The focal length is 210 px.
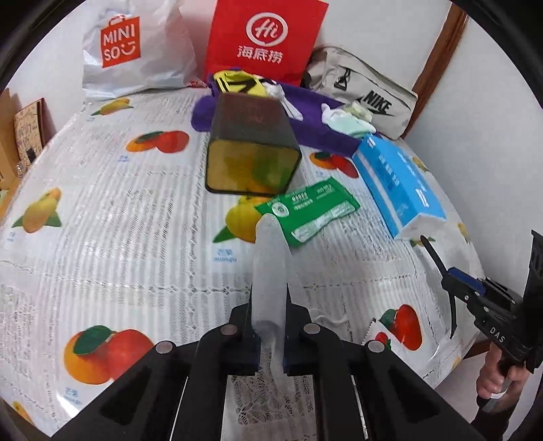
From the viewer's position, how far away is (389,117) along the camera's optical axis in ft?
1.406

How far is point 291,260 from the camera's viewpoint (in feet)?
0.563

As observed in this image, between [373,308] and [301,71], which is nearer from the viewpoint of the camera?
[373,308]

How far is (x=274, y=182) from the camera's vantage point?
19.3 centimetres

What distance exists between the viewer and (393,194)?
0.225 m

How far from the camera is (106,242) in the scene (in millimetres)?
135

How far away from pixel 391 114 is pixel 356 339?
561 millimetres

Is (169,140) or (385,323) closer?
(385,323)

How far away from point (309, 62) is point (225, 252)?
520mm

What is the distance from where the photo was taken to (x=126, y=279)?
0.415ft

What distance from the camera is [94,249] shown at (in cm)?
12.8

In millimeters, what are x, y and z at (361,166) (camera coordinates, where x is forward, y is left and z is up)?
(285, -143, 106)

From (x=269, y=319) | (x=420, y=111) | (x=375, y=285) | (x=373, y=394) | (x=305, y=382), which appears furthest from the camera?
(x=420, y=111)

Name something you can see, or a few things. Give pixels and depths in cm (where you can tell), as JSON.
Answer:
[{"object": "thin translucent white sheet", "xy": [269, 257]}, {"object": "purple towel", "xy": [305, 115]}, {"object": "green packet", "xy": [309, 210], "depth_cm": 20.8}, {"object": "dark tin", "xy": [251, 145], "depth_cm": 15.5}, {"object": "strap", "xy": [498, 394]}]

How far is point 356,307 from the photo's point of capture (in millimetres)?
164

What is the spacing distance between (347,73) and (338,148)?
273 mm

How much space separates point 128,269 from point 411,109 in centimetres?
73.7

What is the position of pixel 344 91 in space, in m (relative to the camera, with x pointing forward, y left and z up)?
(0.387, -0.182, 0.344)
